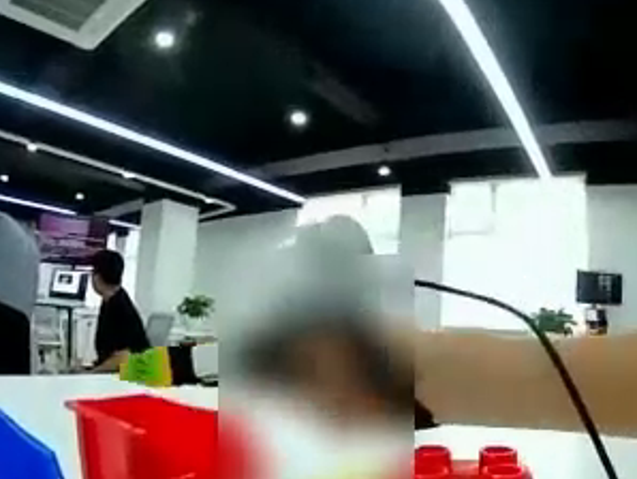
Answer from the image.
**Tell me if the spot at (x=202, y=450) is farther away than the spot at (x=381, y=110). Yes or no?**
No.

**Tell me if the spot at (x=234, y=116) is farther away than the spot at (x=80, y=343). Yes or no?**
Yes.

**Tell me if the spot at (x=212, y=356) is farther away than the spot at (x=595, y=311). Yes or no?**
No.

**How far does the spot at (x=629, y=291) lie from the point of view of this shot? Answer in m. Digits only.**
3.40

**I want to know how far the spot at (x=595, y=311) is from the spot at (x=202, y=450). Answer in m. Digits only.**
4.00

**what is distance between the spot at (x=234, y=116) and the spot at (x=629, y=291)
Answer in m. Digits only.**
4.00

